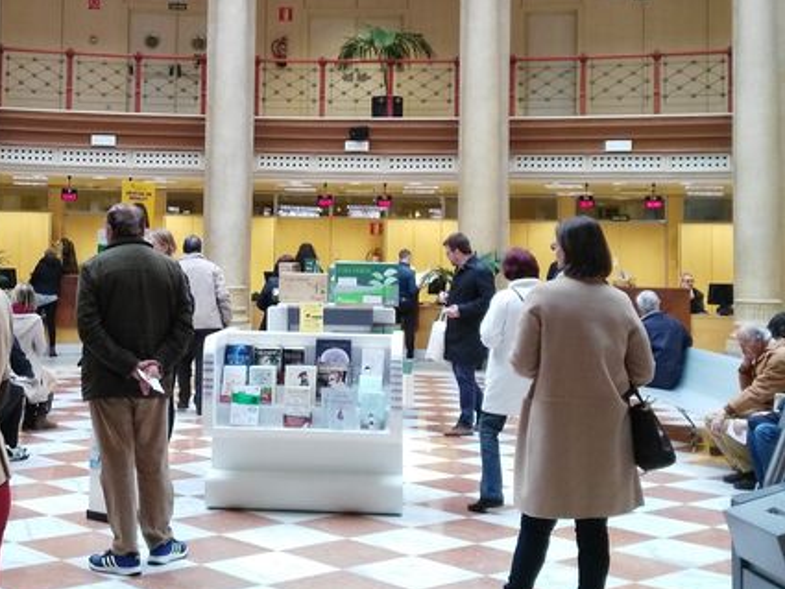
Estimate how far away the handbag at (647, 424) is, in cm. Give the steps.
Edges: (635, 386), (656, 470)
Real size: about 37.4 cm
Size in the image = sqrt((656 - 635)^2 + (470 - 386)^2) = 87 px
Focal length: about 1170 px
Distance = focal length * real size / size in the image = 1170 * 37.4 / 87 = 503.0 cm
